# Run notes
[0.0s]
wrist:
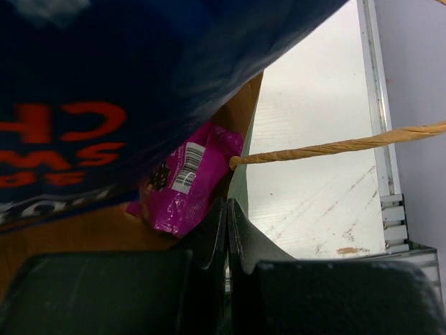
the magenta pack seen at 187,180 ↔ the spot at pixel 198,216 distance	3.3 cm
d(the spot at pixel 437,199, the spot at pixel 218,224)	41.7 cm
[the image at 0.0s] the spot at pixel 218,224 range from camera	10.5 cm
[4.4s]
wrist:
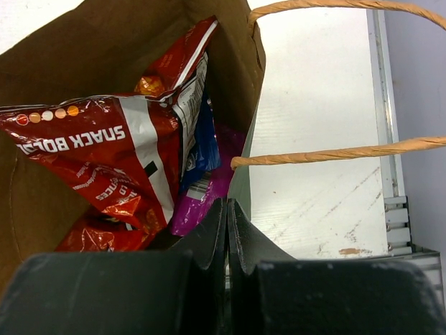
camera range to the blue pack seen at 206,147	24.6 cm
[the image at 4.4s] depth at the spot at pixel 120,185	19.5 cm
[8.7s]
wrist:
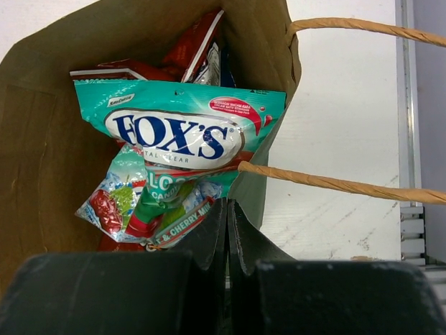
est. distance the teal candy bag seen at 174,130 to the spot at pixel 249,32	9.2 cm
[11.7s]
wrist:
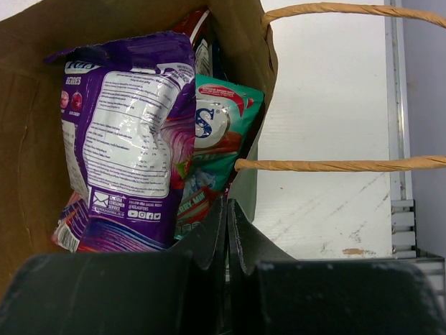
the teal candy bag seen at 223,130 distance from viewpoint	16.4 cm
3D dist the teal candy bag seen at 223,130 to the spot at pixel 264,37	6.0 cm
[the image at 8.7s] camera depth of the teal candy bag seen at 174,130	16.1 cm
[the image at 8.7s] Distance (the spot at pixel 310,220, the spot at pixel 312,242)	3.3 cm
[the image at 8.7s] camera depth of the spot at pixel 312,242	40.5 cm
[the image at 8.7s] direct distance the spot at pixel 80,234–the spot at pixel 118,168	7.5 cm
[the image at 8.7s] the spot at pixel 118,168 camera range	21.2 cm
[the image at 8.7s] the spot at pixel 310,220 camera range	40.5 cm
